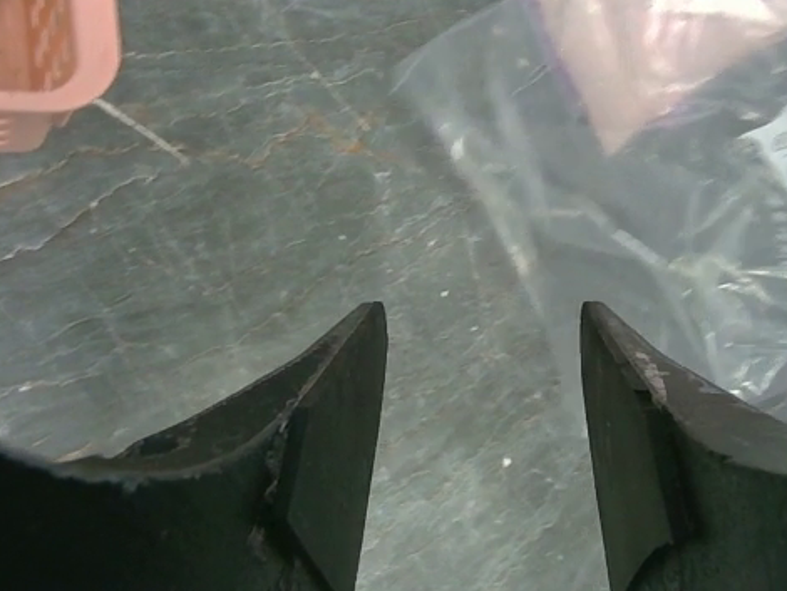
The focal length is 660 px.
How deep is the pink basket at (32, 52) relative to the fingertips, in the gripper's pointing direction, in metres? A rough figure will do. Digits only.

0.12

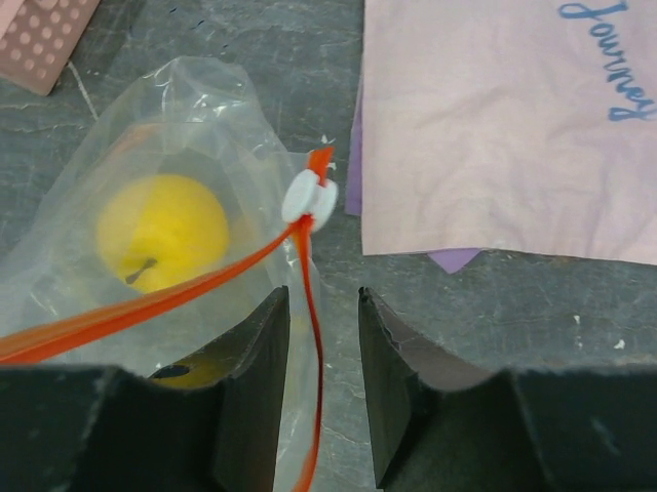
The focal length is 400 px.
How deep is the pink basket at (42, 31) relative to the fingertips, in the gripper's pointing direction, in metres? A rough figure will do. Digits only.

0.25

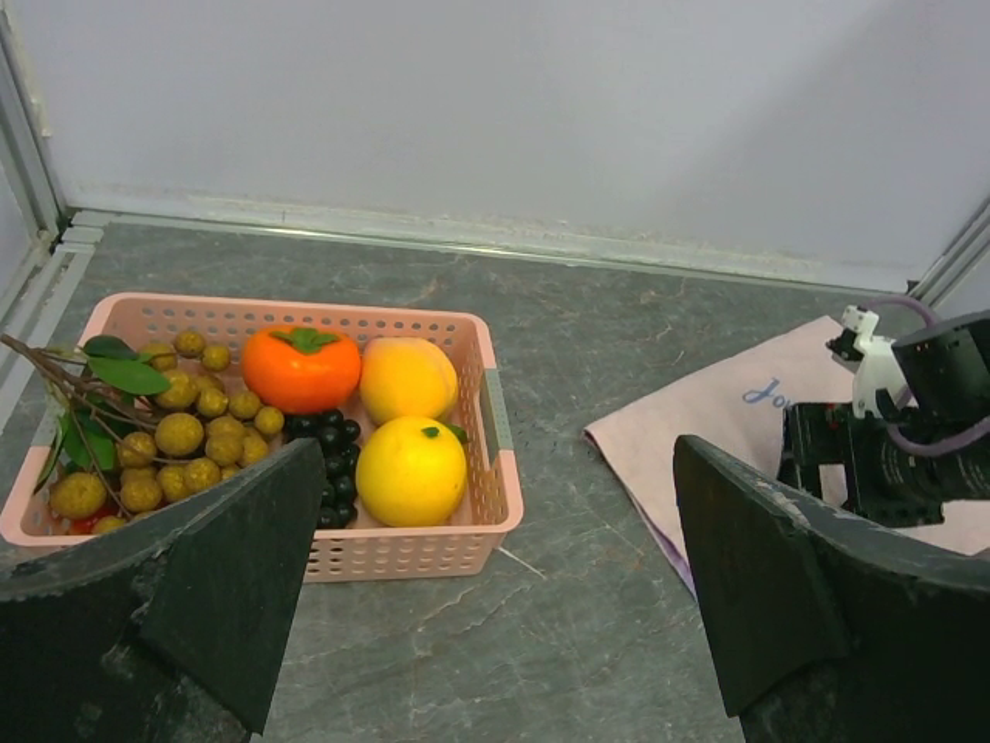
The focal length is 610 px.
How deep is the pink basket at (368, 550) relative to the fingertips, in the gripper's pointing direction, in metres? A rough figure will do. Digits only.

0.08

